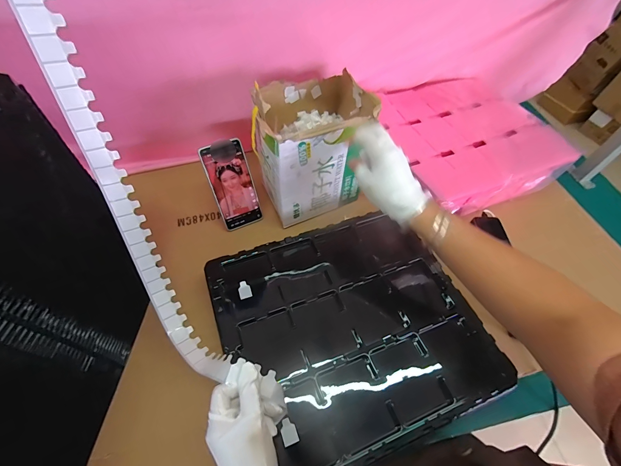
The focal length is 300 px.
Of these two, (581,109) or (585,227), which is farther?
(581,109)

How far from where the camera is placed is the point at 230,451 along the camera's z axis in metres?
0.31

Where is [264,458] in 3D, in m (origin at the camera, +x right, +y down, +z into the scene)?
(-0.046, 0.222, 0.297)

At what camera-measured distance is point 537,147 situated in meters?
0.61

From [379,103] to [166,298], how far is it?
1.435 ft

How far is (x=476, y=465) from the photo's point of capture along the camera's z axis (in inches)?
10.53

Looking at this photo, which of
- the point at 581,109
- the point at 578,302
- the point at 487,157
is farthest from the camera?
the point at 581,109

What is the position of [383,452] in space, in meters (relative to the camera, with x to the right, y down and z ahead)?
(0.087, 0.265, 0.364)

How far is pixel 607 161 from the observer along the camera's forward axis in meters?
0.69

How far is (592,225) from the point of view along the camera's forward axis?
641mm

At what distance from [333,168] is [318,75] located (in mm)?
197

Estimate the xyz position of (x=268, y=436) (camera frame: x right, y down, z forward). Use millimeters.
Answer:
(-44, 211, 314)

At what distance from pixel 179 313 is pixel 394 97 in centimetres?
60.0

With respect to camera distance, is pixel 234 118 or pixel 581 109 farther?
pixel 581 109

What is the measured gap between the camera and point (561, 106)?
7.179ft

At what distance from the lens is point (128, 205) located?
35.5cm

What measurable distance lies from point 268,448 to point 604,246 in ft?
2.43

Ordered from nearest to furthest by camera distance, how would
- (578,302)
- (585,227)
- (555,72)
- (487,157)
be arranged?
(578,302)
(487,157)
(585,227)
(555,72)

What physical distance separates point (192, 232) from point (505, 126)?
2.201ft

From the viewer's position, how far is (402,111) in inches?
24.85

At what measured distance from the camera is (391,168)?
1.311ft

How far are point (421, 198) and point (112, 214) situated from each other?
38.5 centimetres

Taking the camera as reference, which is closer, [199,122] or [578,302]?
[578,302]
